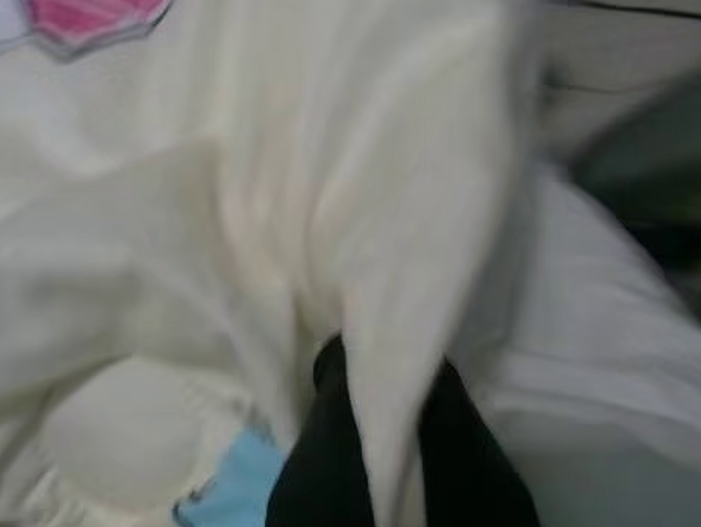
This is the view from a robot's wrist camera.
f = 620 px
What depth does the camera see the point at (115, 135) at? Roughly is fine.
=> Approx. 13 cm.
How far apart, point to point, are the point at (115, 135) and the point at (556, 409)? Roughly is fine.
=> Approx. 10 cm.
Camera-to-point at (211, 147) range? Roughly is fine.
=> Approx. 12 cm.
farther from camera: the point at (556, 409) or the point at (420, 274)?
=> The point at (556, 409).
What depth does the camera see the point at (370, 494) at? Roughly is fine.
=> Approx. 6 cm.
